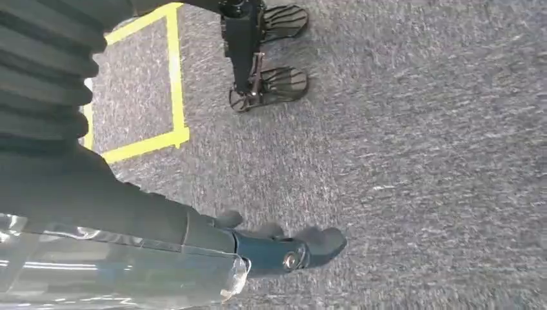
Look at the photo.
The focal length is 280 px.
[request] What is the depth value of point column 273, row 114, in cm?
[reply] 67.4 cm
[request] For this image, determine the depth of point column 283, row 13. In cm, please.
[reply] 69.6 cm
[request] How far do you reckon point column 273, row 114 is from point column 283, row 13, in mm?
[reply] 260 mm
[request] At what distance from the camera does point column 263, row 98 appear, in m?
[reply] 0.682 m
